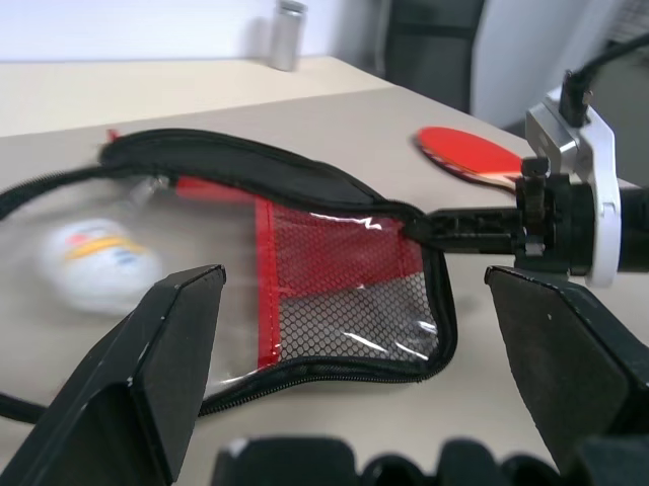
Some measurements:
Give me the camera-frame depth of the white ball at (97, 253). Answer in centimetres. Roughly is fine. Maybe 22 cm.
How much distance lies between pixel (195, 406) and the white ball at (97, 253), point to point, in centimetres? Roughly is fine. The distance is about 17 cm.
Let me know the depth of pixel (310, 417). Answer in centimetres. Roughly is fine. 20 cm from the camera.
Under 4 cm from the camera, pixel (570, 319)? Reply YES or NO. NO
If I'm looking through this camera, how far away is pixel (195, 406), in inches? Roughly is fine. That's 3 in.
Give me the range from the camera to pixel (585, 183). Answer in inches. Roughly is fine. 8 in.
